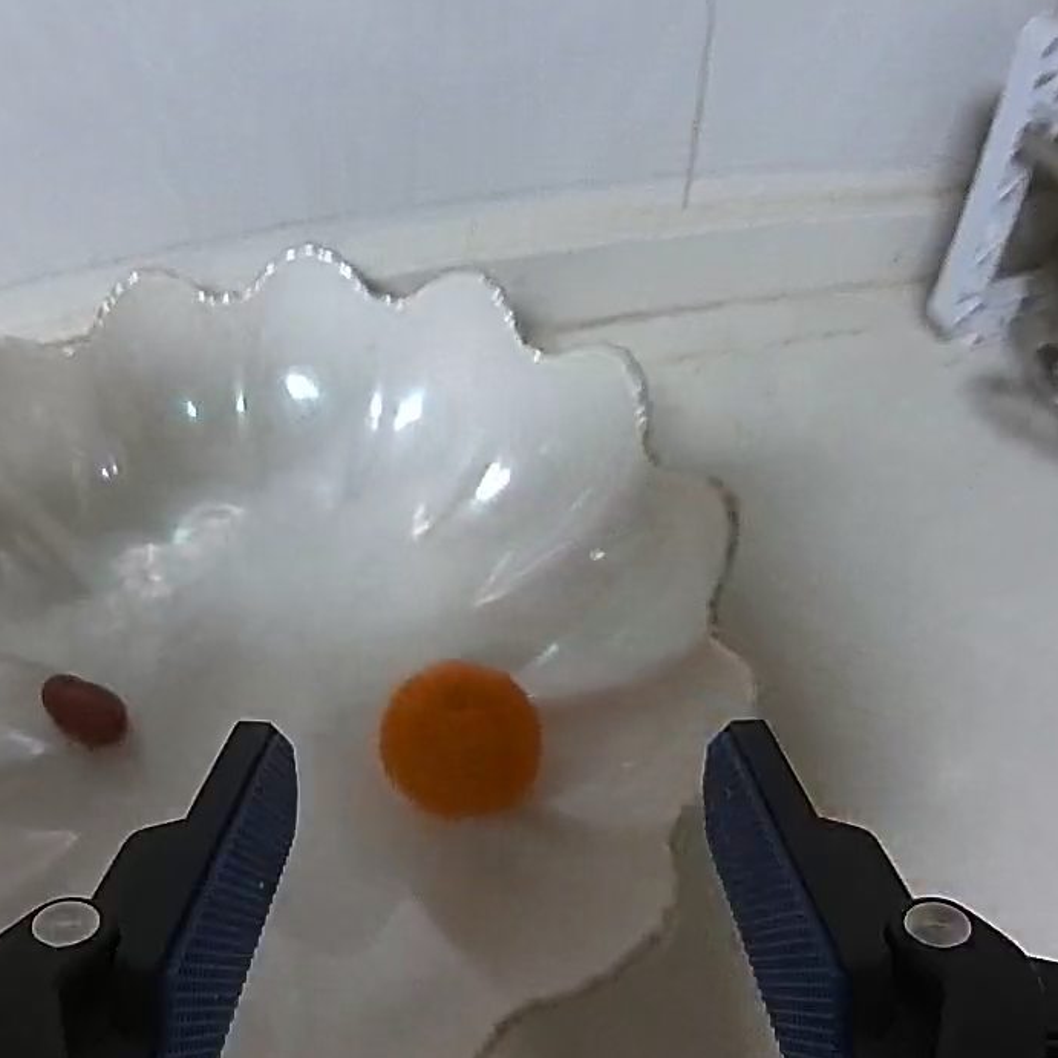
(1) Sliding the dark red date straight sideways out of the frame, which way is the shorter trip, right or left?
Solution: Left
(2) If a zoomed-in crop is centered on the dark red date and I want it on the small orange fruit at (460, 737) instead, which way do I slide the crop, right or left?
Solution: Right
